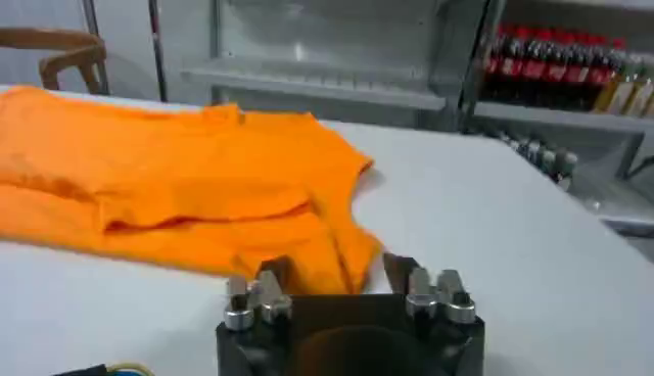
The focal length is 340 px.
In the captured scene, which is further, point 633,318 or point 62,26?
point 62,26

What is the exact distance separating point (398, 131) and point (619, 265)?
1.123 feet

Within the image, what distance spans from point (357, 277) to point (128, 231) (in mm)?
173

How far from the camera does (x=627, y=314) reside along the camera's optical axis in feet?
0.750

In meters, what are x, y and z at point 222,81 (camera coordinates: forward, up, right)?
(1.148, 0.386, -0.370)

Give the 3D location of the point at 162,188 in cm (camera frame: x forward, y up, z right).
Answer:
(30.3, 0.6, -15.1)

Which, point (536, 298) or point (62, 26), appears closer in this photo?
point (536, 298)

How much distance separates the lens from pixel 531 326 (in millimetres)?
211

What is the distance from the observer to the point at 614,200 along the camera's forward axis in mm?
1345

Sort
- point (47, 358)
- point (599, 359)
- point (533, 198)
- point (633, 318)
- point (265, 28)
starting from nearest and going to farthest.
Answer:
point (47, 358), point (599, 359), point (633, 318), point (533, 198), point (265, 28)

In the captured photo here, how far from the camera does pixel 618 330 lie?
21.5 centimetres

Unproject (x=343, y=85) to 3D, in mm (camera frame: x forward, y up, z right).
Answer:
(1182, 381, 45)

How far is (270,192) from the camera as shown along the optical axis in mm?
308

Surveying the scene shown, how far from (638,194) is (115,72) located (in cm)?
254.9

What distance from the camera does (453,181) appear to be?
0.398 m

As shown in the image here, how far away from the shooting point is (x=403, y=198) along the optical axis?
0.346m

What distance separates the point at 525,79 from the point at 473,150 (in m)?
0.803

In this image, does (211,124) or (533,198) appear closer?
(533,198)

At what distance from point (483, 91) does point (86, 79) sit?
5.033 ft

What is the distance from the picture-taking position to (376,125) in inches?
59.53

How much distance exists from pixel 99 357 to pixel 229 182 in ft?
0.597

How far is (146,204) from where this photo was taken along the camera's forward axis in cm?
28.0

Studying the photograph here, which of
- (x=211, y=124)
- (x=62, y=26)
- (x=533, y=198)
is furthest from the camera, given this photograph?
(x=62, y=26)
